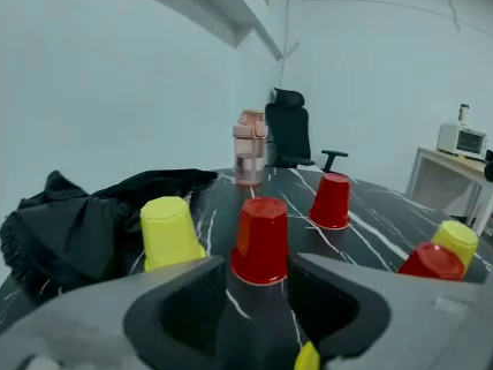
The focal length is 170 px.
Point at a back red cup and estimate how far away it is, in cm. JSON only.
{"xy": [259, 240], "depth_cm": 16.0}
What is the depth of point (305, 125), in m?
1.56
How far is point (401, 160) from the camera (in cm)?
136.5
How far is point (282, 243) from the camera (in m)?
0.17
